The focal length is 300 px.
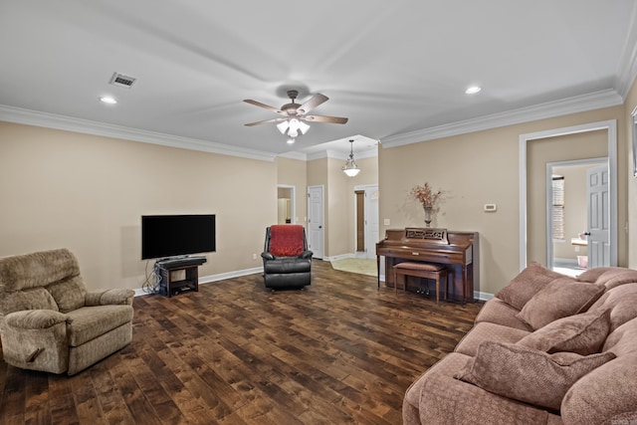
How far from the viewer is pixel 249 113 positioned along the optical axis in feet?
13.4

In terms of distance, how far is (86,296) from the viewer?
9.95 ft

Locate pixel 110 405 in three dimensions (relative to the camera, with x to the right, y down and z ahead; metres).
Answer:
(-1.45, 1.35, 2.08)

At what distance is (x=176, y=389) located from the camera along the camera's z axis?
2.25 metres

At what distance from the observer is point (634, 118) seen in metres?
2.68

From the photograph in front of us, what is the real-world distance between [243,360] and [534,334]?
2251 mm

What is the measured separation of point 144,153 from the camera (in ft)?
16.3

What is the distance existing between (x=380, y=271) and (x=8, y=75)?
5.38 m

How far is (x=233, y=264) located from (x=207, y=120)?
2927 millimetres

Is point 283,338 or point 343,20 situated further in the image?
point 283,338

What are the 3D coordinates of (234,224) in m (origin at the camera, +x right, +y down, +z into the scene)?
(-1.72, 0.24, 6.10)

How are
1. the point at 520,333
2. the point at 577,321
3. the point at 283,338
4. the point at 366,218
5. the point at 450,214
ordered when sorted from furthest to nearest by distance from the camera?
the point at 366,218, the point at 450,214, the point at 283,338, the point at 520,333, the point at 577,321

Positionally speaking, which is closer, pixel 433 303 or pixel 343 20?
pixel 343 20

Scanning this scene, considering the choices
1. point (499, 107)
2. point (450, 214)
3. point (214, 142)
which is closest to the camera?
point (499, 107)

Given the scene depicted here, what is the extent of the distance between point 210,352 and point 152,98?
289 cm

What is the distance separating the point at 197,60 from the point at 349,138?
13.5 ft

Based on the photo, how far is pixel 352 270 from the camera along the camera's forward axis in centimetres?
655

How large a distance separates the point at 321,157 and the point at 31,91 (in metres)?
5.55

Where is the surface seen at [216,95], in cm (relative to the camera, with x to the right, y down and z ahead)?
(-117, -134, 341)

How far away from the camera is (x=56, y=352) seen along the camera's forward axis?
2379mm

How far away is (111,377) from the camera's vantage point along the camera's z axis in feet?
7.97

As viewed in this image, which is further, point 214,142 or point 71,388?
point 214,142

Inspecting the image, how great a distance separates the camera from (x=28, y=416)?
196cm
